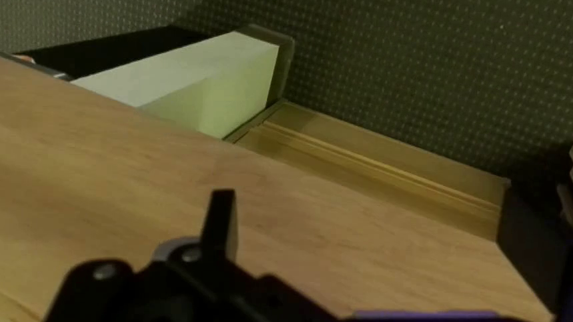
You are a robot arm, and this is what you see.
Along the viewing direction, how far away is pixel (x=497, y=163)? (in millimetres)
Maybe 1335mm.

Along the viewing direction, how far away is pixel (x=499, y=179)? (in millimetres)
Maybe 1318mm.

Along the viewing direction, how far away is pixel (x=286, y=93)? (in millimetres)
Maybe 1474mm.

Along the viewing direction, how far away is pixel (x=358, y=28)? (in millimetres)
Maybe 1333mm.

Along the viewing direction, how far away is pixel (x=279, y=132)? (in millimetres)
Maybe 1234mm.

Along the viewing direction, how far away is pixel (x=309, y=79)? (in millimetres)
Maybe 1435mm.

